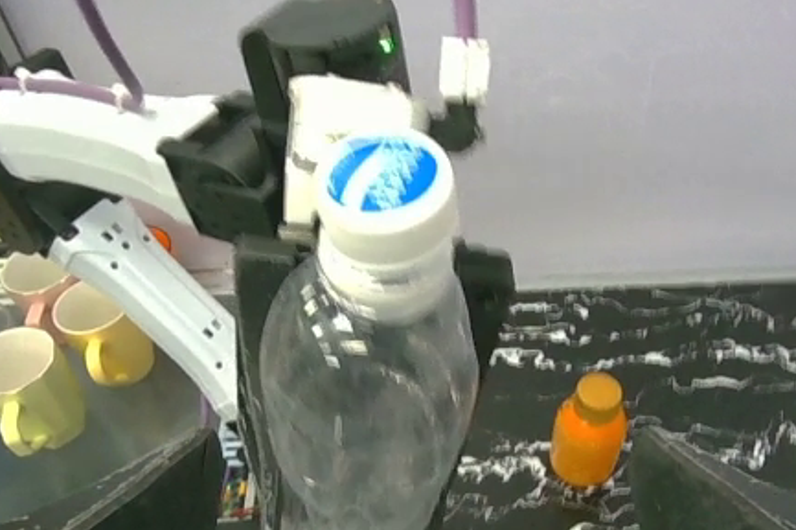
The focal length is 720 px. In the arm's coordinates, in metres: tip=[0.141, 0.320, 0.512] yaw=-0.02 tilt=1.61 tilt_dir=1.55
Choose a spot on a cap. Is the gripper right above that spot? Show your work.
Cap: pixel (381, 183)
Spot straight below the gripper: below the picture
Error right in the picture ≈ -0.008 m
Error up in the picture ≈ 0.041 m
Picture right, in the arm's axes = (cos(yaw), sin(yaw)) = (cos(-0.02), sin(-0.02)) = (1.000, -0.020)
Picture up, in the arm's axes = (-sin(yaw), cos(yaw)) = (0.020, 1.000)
Move = error right × picture right + error up × picture up = -0.008 × (1.000, -0.020) + 0.041 × (0.020, 1.000) = (-0.007, 0.041) m
Goal = tip + move = (0.141, 0.320) + (-0.007, 0.041) = (0.134, 0.361) m
Distance to move = √((-0.007)² + 0.041²) = 0.042 m
Lined up (within 0.02 m)? 0.042 ≥ 0.02, so no
